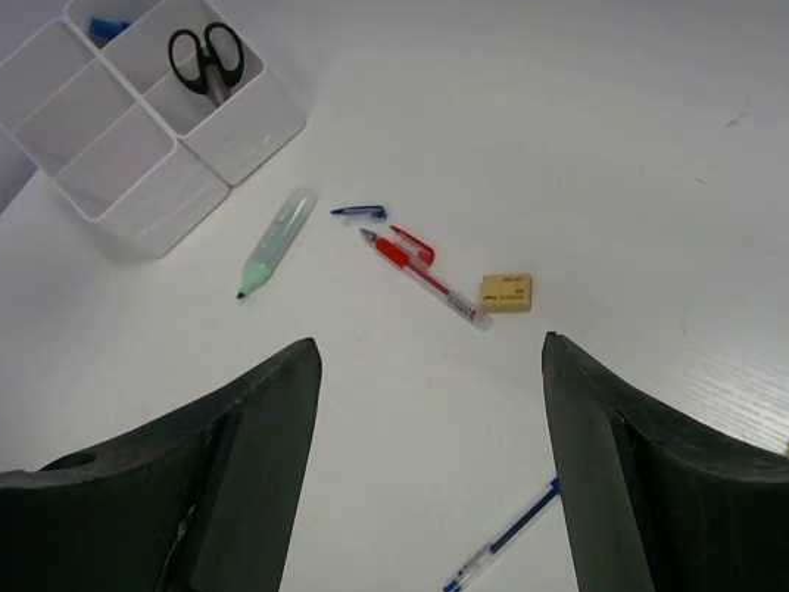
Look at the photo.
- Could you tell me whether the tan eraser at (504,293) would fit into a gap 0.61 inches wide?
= no
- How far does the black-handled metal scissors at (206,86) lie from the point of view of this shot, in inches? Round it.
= 19
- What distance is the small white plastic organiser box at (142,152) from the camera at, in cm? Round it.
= 48
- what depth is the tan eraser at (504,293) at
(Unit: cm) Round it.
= 38
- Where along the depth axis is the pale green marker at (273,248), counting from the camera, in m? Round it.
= 0.46
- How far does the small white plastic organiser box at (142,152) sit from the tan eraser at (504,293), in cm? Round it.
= 33
